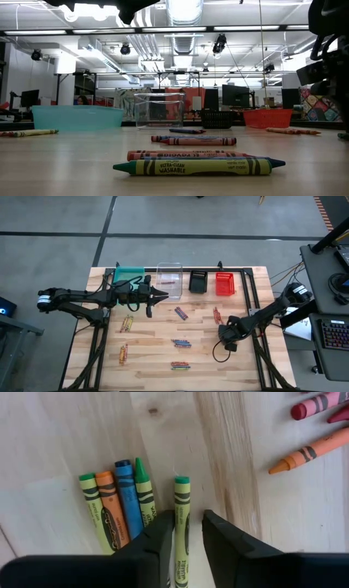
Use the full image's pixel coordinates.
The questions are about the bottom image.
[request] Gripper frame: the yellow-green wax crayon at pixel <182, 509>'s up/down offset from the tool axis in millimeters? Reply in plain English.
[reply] For the arm to point straight at the yellow-green wax crayon at pixel <182, 509>, its up/down shift in the gripper's own frame is 11 millimeters up.
